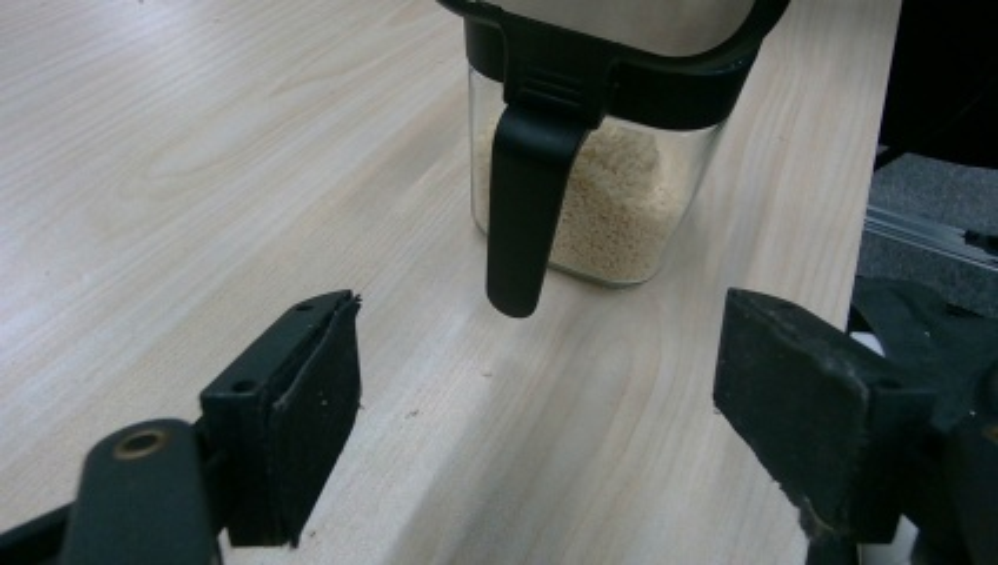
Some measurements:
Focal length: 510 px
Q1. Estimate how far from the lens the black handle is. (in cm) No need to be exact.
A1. 11

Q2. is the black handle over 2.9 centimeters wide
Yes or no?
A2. No.

